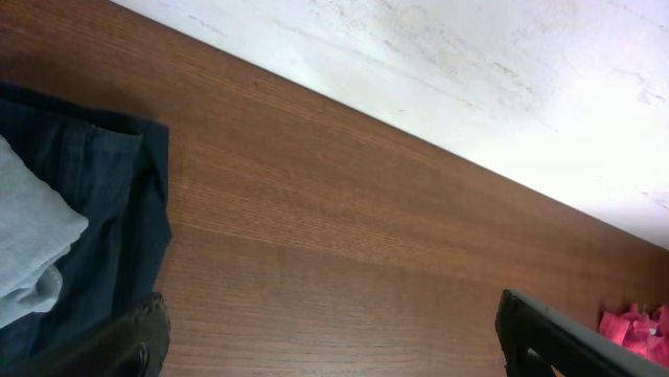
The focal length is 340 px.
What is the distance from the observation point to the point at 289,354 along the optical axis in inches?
11.73

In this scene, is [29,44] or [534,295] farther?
[534,295]

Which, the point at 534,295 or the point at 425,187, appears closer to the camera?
the point at 425,187

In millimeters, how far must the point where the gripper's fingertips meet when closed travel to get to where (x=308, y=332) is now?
236

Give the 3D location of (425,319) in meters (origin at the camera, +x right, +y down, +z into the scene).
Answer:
(0.102, 0.148, 0.385)

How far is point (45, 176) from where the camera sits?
176mm

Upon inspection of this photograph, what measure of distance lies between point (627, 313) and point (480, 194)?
0.462m

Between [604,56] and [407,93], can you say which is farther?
[407,93]

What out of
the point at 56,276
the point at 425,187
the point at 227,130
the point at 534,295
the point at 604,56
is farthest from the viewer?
the point at 534,295

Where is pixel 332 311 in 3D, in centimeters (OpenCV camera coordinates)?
(-0.3, 11.7, 32.4)

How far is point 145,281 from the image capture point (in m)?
0.229

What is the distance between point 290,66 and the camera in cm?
29.4

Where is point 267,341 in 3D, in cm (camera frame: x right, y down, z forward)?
(-5.9, 13.0, 28.9)

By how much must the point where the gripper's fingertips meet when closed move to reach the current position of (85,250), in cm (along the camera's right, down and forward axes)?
(-14.5, 0.2, 9.9)

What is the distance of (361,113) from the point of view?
0.359 m

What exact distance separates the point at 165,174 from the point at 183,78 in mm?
83

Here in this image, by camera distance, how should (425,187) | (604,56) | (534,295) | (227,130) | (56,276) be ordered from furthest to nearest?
(534,295) → (425,187) → (227,130) → (604,56) → (56,276)

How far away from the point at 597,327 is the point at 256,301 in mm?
627

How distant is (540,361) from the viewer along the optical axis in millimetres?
80

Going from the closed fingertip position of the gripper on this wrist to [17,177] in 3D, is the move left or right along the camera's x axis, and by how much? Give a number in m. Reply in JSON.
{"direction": "left", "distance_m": 0.148}

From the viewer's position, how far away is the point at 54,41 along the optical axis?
0.749 feet

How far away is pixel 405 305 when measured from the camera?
1.214 ft

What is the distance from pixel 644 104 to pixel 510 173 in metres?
0.206

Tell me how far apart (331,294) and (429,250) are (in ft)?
0.443

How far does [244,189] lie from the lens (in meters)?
0.289

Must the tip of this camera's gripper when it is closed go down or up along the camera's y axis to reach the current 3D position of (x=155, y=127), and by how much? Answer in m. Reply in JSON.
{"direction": "up", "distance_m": 0.077}

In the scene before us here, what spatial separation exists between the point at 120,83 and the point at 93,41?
0.106 feet
